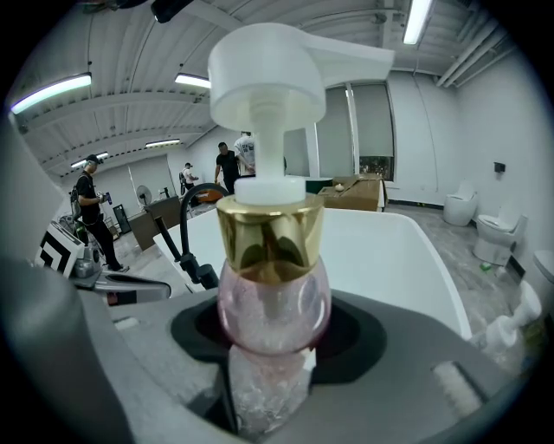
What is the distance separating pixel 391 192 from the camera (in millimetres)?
2269

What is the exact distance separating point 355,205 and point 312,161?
6.441ft

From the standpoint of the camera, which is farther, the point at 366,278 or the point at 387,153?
the point at 387,153

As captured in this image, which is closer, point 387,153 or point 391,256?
point 391,256

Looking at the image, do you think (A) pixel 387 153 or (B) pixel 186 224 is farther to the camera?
(A) pixel 387 153

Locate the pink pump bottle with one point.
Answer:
(273, 299)

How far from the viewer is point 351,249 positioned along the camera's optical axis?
449 millimetres

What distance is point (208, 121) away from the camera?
360.1cm

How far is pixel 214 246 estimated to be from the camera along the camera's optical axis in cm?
62.0

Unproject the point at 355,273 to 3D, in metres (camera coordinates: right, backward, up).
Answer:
(0.233, -0.343, -0.161)

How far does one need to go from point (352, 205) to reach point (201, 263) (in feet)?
5.207

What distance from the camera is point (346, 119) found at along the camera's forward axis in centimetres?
224.0

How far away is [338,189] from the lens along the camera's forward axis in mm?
1698

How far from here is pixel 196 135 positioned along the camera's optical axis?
4.309 m

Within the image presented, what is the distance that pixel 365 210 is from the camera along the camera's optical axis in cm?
137.2

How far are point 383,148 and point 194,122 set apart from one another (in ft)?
17.860

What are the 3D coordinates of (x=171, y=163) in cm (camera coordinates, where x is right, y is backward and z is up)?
(-482.9, -473.2, 257.7)

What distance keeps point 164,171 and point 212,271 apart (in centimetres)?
699.8
